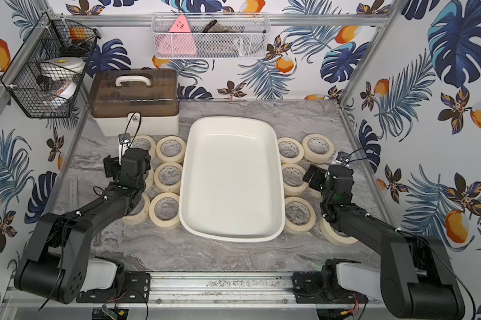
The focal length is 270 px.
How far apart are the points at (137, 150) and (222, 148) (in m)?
0.416
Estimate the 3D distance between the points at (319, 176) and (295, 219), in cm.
17.6
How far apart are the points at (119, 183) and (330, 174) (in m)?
0.568
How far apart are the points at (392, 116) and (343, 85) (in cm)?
28.8
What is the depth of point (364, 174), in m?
1.016
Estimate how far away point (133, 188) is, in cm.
70.0
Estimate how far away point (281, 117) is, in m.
1.176
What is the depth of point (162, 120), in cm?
103.3
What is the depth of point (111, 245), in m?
0.840
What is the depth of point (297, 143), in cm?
104.4
